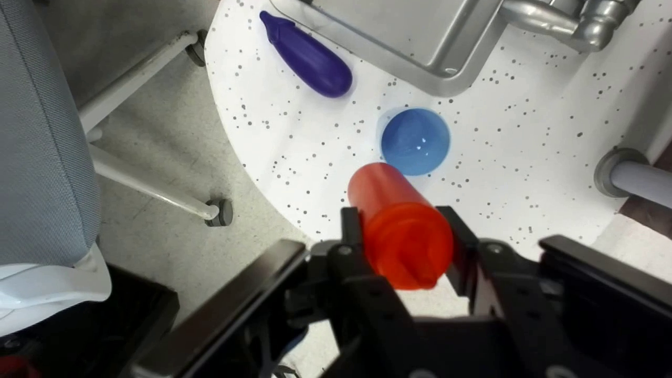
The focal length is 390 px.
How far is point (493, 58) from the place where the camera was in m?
0.306

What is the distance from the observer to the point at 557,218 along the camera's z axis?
345 mm

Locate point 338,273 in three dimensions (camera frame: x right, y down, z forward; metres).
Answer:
(0.001, 0.025, 0.111)

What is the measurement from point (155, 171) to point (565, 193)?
83.7cm

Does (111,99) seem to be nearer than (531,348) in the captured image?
No

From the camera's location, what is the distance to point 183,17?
800mm

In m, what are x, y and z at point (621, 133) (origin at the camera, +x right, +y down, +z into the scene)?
(0.240, -0.047, 0.323)

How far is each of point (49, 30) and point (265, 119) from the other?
0.786 m

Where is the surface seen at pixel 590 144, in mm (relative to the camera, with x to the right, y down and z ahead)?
(216, -38, 326)

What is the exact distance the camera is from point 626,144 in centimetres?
32.6

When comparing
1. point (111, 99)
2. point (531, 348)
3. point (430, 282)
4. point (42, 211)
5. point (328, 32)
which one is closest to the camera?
point (531, 348)

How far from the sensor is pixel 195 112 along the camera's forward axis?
33.73 inches

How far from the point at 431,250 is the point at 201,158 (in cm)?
82.6

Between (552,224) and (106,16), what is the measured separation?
0.902 meters

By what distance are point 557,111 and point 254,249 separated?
2.533 ft

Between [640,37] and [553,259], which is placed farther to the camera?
[640,37]

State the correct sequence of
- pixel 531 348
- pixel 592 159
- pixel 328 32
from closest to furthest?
pixel 531 348
pixel 328 32
pixel 592 159

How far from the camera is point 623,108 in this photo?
0.318 meters

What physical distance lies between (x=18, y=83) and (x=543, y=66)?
1.727 feet

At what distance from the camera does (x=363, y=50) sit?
0.997 ft

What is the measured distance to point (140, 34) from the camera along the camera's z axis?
2.660 ft

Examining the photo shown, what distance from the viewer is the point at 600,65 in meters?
0.308

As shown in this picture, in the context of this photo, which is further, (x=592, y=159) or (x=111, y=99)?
(x=111, y=99)
